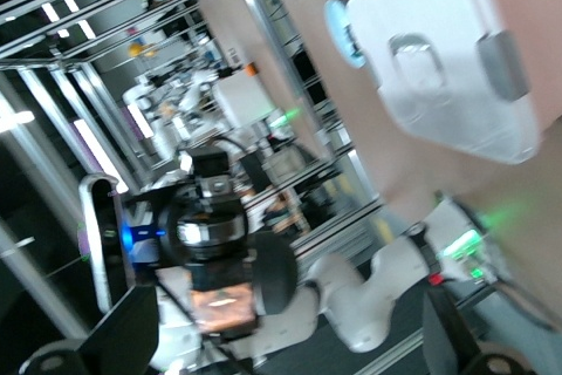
Q1. At what distance from the camera does the white container @ x=451, y=49 appear?
A: 48.0 cm
B: 22.6 cm
A1. A

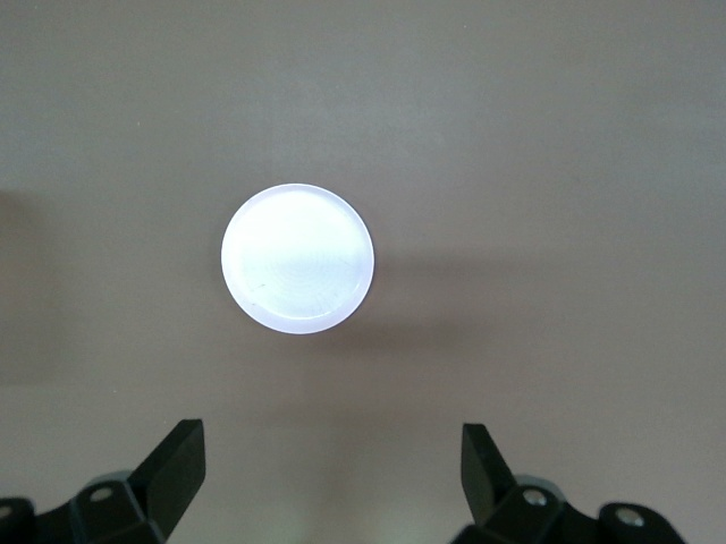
Q2. At what distance from the camera does the round white plate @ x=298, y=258 appear?
A: 54.8 cm
B: 30.4 cm
C: 98.8 cm
D: 178.1 cm
A2. A

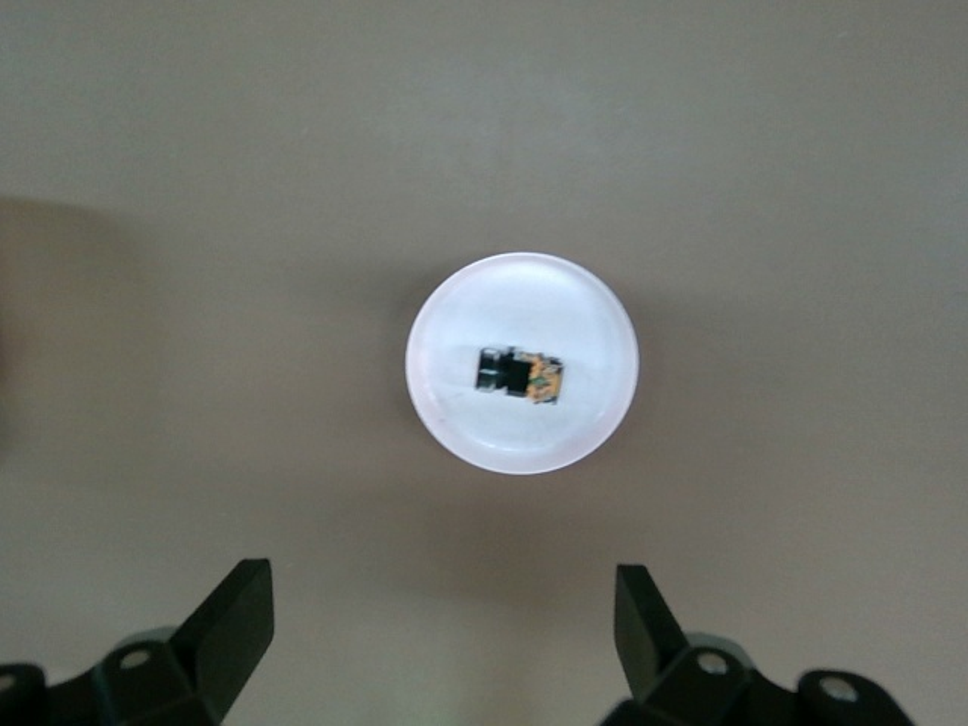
Q3. At what distance from the camera does the pink plate @ x=590, y=318 appear?
A: 31.9 cm
B: 47.1 cm
C: 102.7 cm
D: 69.5 cm
A3. B

